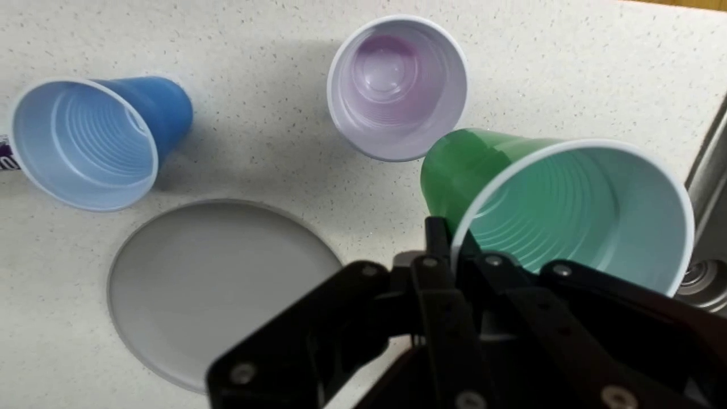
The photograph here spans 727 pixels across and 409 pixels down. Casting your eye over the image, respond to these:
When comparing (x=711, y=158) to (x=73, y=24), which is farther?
(x=711, y=158)

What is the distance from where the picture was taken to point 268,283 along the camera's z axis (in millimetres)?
455

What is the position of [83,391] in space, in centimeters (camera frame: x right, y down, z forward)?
(-35.3, 23.3, 52.0)

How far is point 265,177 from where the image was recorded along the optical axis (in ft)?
1.347

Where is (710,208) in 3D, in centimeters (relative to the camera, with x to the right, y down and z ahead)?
(36.5, 0.4, 44.2)

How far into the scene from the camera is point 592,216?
19.2 cm

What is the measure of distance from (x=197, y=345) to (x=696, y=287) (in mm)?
575

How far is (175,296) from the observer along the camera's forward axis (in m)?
0.458

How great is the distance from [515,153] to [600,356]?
8.1 cm

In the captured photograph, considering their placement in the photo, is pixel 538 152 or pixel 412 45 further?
pixel 412 45

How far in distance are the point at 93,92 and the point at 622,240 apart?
35.5 cm

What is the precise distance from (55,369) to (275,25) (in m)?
0.484

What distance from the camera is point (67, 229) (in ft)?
1.400

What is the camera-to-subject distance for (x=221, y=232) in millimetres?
428

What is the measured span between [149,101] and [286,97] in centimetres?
12.4

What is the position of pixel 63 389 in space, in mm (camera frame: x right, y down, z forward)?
(-375, 229, 517)

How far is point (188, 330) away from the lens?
0.477 m

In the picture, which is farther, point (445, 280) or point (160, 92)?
point (160, 92)

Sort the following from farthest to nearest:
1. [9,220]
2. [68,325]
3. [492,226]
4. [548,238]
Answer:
1. [68,325]
2. [9,220]
3. [492,226]
4. [548,238]

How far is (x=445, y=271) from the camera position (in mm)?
125

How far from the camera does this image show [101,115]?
32.8cm

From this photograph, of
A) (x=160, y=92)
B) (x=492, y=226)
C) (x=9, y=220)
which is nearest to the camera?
(x=492, y=226)

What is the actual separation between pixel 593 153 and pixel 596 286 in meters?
0.083
